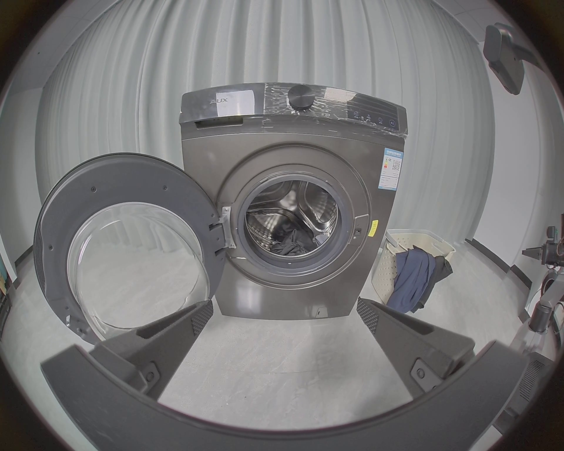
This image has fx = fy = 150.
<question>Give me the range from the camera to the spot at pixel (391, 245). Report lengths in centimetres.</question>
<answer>63.1 centimetres.</answer>
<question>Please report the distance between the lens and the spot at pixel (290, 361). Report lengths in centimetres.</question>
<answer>45.7 centimetres.</answer>
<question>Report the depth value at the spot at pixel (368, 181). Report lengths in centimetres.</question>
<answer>35.6 centimetres.</answer>
